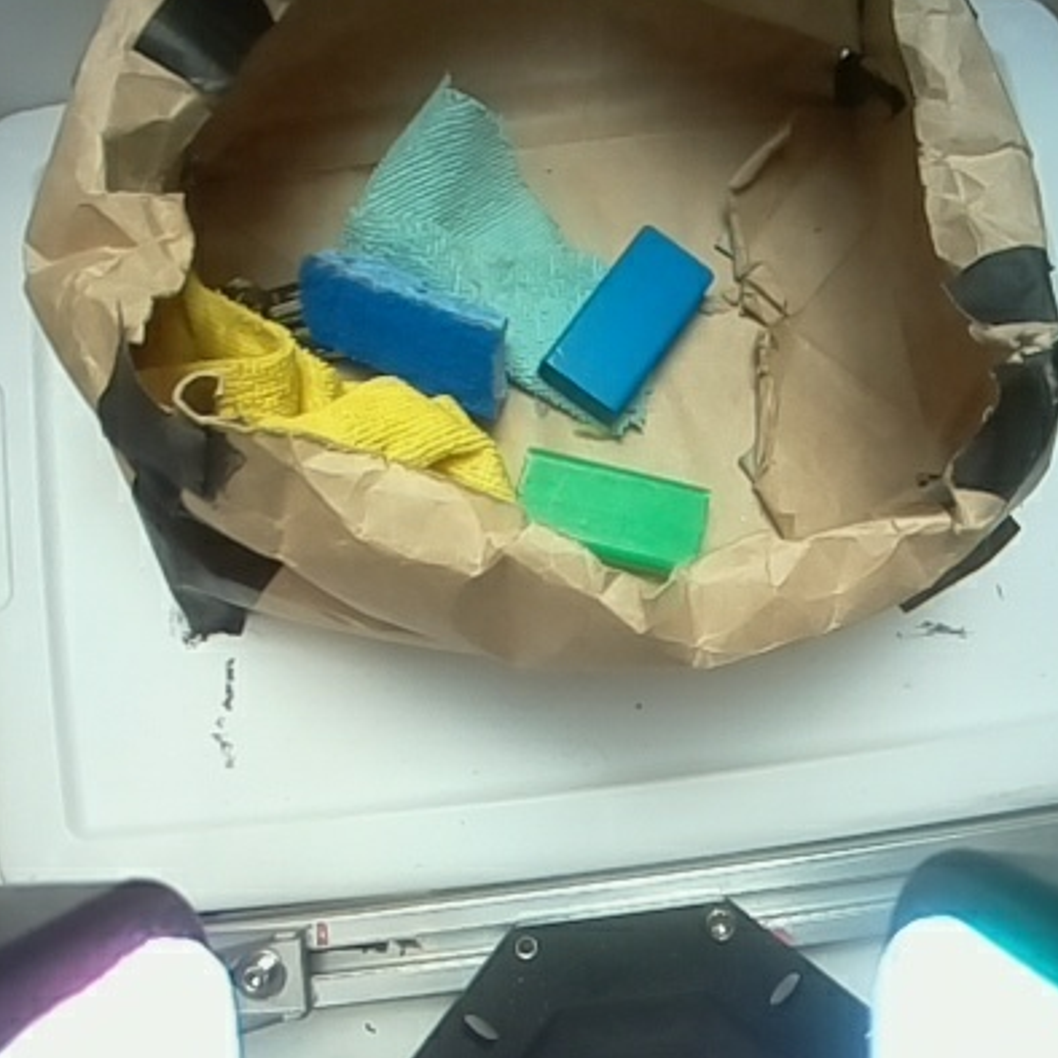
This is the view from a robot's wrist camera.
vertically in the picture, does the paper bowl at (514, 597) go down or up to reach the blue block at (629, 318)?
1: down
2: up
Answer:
2: up
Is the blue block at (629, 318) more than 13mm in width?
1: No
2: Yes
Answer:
2: Yes
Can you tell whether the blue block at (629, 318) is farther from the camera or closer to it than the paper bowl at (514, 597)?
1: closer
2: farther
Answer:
2: farther
